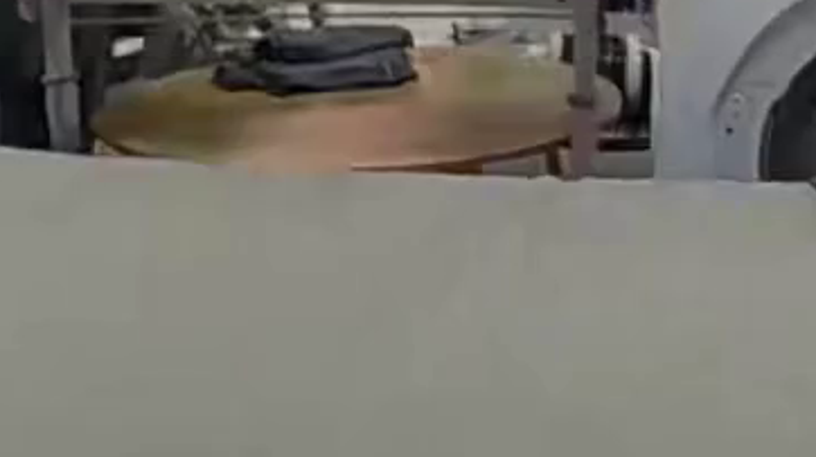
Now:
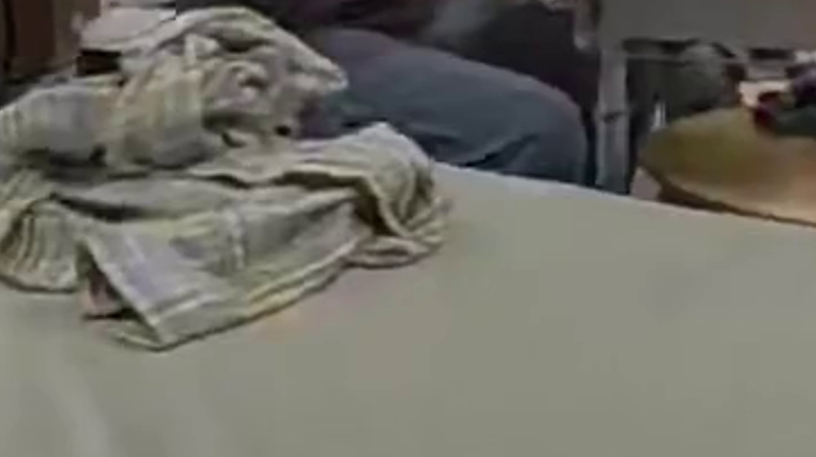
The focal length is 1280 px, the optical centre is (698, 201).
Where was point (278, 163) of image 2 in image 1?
out of view
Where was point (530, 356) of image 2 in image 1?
out of view
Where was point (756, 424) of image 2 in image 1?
[6, 327]
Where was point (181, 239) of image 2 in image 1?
out of view
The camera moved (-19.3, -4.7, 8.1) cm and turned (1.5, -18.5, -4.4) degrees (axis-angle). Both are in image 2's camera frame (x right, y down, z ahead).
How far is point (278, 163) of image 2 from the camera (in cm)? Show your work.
Same point in image 1: out of view, so can't triangulate
Estimated depth ≈ 86.8 cm
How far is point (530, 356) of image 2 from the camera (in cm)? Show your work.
Same point in image 1: out of view, so can't triangulate
Estimated depth ≈ 72.5 cm
